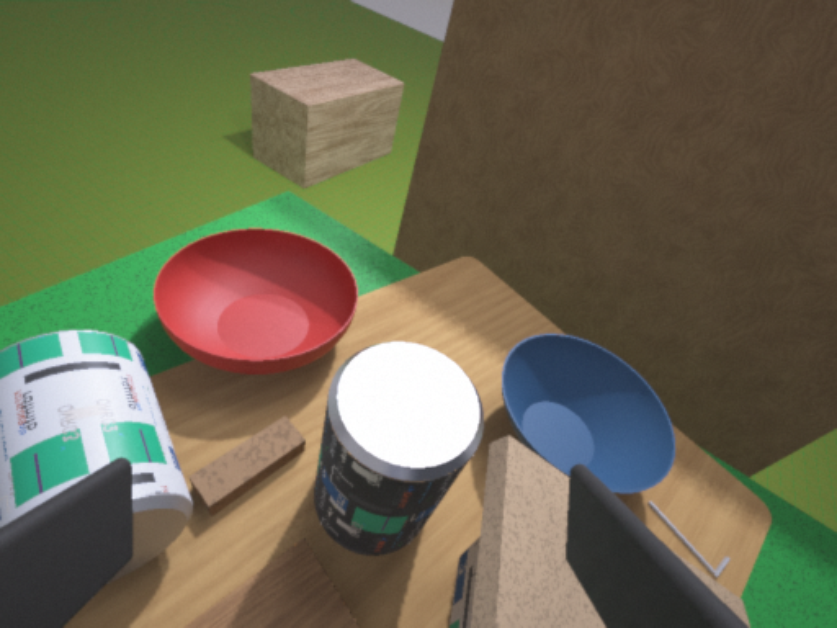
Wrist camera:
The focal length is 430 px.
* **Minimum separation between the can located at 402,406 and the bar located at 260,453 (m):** 0.016m
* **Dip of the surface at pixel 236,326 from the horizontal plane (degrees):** 0°
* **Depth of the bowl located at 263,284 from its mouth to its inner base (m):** 0.042m
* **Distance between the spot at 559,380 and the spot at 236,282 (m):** 0.283m
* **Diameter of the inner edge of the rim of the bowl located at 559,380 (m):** 0.125m
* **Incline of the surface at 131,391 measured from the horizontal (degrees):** 50°
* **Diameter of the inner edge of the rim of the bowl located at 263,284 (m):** 0.138m
